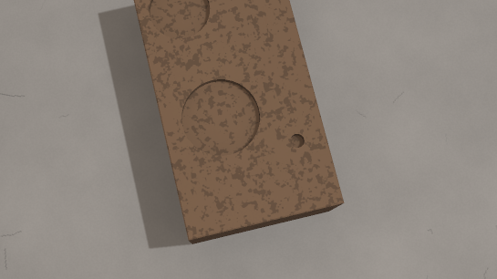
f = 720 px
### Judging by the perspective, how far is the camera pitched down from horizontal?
79°

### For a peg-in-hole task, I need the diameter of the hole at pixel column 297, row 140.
0.6 centimeters

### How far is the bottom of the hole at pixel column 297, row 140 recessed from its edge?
0.4 centimeters

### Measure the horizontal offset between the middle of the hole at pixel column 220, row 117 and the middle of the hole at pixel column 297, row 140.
3.4 centimeters

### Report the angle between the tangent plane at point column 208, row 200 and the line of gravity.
90°

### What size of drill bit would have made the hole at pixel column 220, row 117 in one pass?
3.3 centimeters

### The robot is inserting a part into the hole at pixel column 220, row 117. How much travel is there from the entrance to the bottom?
0.3 centimeters

